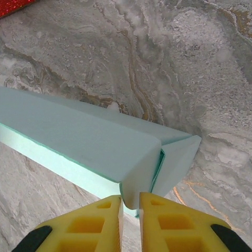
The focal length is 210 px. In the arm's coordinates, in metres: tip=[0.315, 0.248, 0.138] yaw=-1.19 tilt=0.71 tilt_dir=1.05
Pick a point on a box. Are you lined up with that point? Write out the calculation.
Box: at (75, 136)
Where the gripper would land, going straight down: (139, 199)
Offset right in the picture ≈ -0.038 m
Offset up in the picture ≈ 0.032 m
Picture right, in the arm's axes = (cos(yaw), sin(yaw)) = (cos(-1.19), sin(-1.19)) = (0.372, -0.928)
Picture up, in the arm's axes = (-sin(yaw), cos(yaw)) = (0.928, 0.372)
Move = offset right × picture right + offset up × picture up = -0.038 × (0.372, -0.928) + 0.032 × (0.928, 0.372) = (0.016, 0.047) m
Target = tip + move = (0.315, 0.248) + (0.016, 0.047) = (0.331, 0.295) m
Distance to move = √(0.016² + 0.047²) = 0.050 m
Lined up (within 0.02 m)? 0.050 ≥ 0.02, so no
